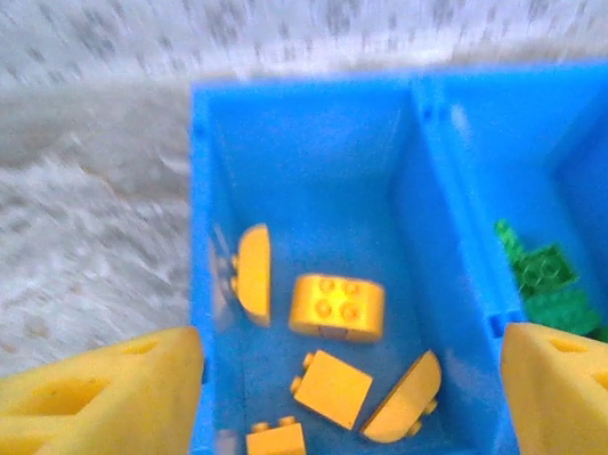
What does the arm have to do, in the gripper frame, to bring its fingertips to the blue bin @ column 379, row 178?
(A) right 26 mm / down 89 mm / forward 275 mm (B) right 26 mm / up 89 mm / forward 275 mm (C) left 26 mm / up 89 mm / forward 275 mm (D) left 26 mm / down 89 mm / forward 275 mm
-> A
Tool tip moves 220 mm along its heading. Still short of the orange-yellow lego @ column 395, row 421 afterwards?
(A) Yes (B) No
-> B
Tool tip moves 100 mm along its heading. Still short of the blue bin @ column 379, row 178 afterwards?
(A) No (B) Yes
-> B
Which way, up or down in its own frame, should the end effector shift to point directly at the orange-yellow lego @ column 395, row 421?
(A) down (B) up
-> A
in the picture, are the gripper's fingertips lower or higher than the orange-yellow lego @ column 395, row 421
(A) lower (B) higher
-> B
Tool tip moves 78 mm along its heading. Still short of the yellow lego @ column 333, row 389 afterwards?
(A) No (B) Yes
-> B
